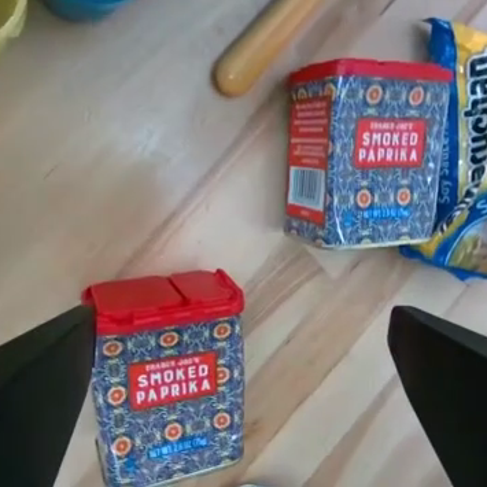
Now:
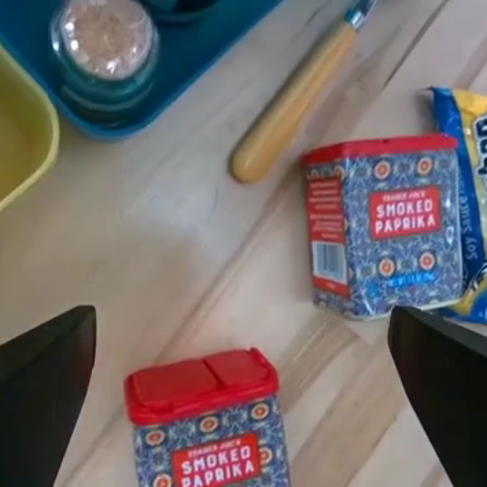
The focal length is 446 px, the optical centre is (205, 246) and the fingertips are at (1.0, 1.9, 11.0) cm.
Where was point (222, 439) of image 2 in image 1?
[180, 356]
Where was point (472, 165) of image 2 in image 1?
[459, 105]
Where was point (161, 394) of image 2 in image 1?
[121, 305]
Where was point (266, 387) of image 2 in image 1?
[231, 307]
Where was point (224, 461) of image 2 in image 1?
[181, 377]
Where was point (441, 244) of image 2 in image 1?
[419, 181]
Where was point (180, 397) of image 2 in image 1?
[141, 309]
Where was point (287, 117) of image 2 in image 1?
[282, 26]
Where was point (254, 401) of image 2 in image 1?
[217, 320]
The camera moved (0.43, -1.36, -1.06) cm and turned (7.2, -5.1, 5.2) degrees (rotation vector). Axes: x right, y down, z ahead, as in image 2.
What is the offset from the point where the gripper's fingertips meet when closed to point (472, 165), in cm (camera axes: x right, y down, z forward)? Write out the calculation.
Same point in image 1: (459, 105)
Lens distortion: small
Corrected for the turn = (459, 105) rotated by (-7.2, 5.1, -5.2) degrees = (492, 134)
Disparity in y = 134 - 165 = -31 px
Pixels from centre = 134 - 246 = -112 px
Depth = (focal length * move down - pixels from centre * move ahead) / disparity = (446 * (-1.36) - (-112) * (-1.06)) / (-31) = (-606.56 - 118.72) / (-31) = -725.28 / (-31) = 23.4 cm
Right of the camera: about 14.2 cm
Down from the camera: about -4.3 cm
Offset = (right, down, depth) - fingertips = (14.2, -4.3, 23.4) - (1.0, 1.9, 11.0) = (13.2, -6.2, 12.4) cm
Between the fingers? no
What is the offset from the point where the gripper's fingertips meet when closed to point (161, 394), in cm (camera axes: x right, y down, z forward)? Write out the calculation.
Same point in image 1: (121, 305)
Lens distortion: small
Corrected for the turn = (121, 305) rotated by (-7.2, 5.1, -5.2) degrees = (168, 368)
Disparity in y = 368 - 394 = -26 px
Pixels from centre = 368 - 246 = 122 px
Depth = (focal length * move down - pixels from centre * move ahead) / disparity = (446 * (-1.36) - 122 * (-1.06)) / (-26) = (-606.56 - (-129.32)) / (-26) = -477.24 / (-26) = 18.4 cm
Right of the camera = (x - centre x) * depth / focal length = (161 - 205) * 18.4 / 446 = -1.8 cm
Down from the camera = (y - centre y) * depth / focal length = (394 - 246) * 18.4 / 446 = 6.1 cm
Offset = (right, down, depth) - fingertips = (-1.8, 6.1, 18.4) - (1.0, 1.9, 11.0) = (-2.8, 4.2, 7.4) cm
Between the fingers? no
